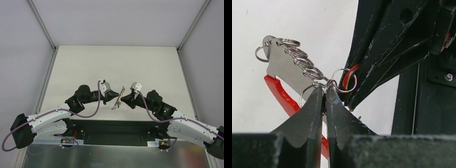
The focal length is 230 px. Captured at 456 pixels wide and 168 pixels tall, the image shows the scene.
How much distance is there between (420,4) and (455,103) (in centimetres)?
31.4

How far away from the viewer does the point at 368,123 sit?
0.379 metres

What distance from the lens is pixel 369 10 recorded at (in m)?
0.156

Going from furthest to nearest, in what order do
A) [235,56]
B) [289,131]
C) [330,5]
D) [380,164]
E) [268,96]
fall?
[330,5]
[235,56]
[268,96]
[289,131]
[380,164]

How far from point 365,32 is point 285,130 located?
0.103 metres

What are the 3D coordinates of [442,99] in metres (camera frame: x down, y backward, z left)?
(0.025, -0.407, -0.165)

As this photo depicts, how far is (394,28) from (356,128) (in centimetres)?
8.7

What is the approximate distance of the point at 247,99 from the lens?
0.381 meters

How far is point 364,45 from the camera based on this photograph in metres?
0.166

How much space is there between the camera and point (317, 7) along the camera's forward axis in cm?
50.7

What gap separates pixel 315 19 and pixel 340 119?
428mm

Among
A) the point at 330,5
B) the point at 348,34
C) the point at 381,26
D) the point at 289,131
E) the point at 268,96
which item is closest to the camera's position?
the point at 289,131

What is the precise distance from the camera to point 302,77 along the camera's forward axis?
0.159m

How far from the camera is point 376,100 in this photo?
1.315 ft

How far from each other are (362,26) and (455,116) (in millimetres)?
298

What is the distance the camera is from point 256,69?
0.413 m

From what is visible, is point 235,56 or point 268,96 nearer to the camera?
point 268,96

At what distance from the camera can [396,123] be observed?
0.384m

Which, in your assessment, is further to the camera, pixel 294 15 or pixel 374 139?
pixel 294 15

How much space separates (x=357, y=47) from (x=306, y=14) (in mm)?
361

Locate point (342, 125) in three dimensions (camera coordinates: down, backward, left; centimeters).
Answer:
(1.5, -8.8, 0.1)

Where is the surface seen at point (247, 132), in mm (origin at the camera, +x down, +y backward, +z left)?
(75, -354, 150)

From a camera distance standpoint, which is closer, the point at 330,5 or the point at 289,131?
the point at 289,131
